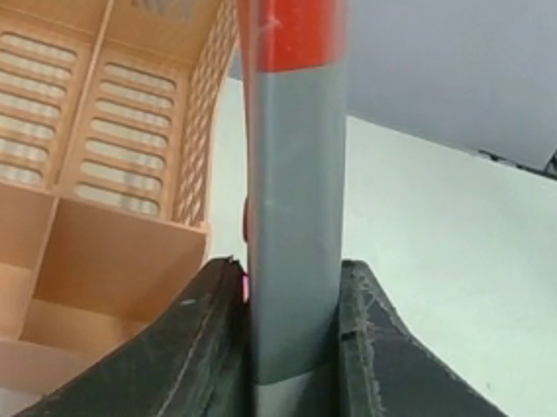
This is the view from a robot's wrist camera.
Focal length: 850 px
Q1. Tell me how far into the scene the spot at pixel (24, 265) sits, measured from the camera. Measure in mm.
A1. 479

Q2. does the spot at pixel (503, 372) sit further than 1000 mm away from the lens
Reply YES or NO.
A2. NO

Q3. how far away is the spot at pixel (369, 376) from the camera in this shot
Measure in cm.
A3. 9.2

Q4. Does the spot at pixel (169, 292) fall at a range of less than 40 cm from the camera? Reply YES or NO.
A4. NO

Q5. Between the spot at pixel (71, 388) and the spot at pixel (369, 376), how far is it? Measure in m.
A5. 0.031

